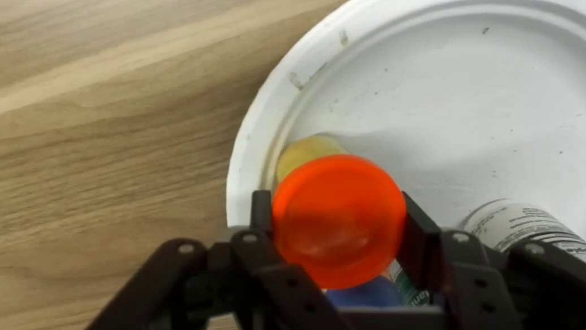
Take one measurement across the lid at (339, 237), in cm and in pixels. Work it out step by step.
True span ≈ 5.0 cm
Opposite edges: (339, 155), (339, 288)
Apparent span = 288 − 155 = 133 px
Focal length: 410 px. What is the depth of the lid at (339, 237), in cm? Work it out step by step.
Distance from the camera = focal length × true span / apparent span = 410 × 5.0 / 133 = 15.4 cm
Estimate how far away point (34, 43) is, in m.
0.196
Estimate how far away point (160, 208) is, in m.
0.224
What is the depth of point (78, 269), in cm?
24.2
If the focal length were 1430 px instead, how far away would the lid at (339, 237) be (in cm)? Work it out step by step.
Distance from the camera = focal length × true span / apparent span = 1430 × 5.0 / 133 = 53.8 cm
